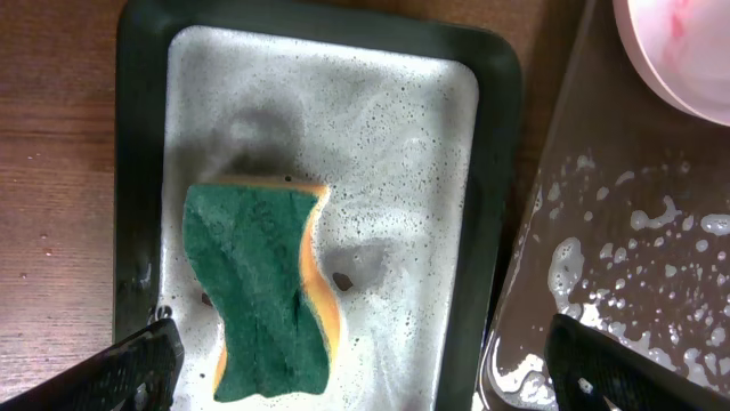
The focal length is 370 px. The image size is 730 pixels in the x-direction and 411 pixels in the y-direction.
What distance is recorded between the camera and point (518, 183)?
235 millimetres

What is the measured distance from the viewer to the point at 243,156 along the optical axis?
0.210m

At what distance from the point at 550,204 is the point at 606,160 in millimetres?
48

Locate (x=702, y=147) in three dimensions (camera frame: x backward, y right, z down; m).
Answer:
(-0.248, 0.227, -0.040)

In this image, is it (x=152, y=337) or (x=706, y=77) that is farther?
(x=706, y=77)

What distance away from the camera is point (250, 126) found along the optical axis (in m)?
0.209

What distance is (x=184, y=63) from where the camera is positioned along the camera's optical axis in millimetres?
200

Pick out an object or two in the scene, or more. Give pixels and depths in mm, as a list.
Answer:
- brown tray (617, 228): 248 mm

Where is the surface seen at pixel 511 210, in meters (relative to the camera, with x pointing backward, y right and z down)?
(-0.237, 0.093, 0.003)

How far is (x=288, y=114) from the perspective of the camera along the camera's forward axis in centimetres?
21.0

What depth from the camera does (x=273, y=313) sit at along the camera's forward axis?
182 millimetres

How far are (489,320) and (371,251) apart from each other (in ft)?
0.305

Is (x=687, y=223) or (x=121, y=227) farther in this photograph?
(x=687, y=223)

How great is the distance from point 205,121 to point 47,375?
0.579 ft

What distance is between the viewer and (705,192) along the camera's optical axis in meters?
0.253

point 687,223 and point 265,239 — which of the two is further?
point 687,223

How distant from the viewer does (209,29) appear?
0.200 m

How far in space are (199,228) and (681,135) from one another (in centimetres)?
30.4
